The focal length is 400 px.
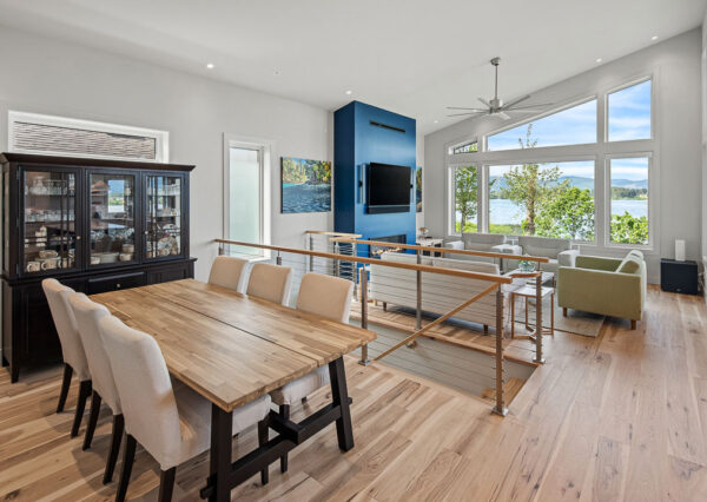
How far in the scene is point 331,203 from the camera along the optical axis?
22.5 feet

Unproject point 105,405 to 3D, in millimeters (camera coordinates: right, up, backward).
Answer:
(-1685, -1053, -2711)

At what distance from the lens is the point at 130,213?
381 centimetres

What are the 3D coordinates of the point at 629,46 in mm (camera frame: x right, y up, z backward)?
(4485, 3318, -6477)

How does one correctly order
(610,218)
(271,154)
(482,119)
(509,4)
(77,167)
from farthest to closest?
(482,119) > (610,218) > (271,154) > (509,4) > (77,167)

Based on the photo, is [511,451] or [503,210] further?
[503,210]

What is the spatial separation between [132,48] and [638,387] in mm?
5415

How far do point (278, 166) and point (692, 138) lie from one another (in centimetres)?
658

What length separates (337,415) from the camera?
82.3 inches

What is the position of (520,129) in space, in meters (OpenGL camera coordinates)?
(3.44, 2.51, -8.23)

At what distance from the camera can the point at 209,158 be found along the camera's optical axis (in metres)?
5.00

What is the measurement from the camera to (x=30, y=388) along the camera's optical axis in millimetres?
3002

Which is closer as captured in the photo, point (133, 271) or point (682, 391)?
point (682, 391)

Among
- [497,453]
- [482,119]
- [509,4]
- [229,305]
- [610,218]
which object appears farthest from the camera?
[482,119]

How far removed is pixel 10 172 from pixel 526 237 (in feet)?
24.1

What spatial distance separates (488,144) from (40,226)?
8015 mm

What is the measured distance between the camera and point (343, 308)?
2320mm

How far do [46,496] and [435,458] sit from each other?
186 cm

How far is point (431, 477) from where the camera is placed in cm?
193

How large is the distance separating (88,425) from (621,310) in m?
5.00

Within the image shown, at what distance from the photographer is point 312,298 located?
249 centimetres

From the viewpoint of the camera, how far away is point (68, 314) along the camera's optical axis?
2188mm

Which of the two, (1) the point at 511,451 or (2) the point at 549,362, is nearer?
(1) the point at 511,451
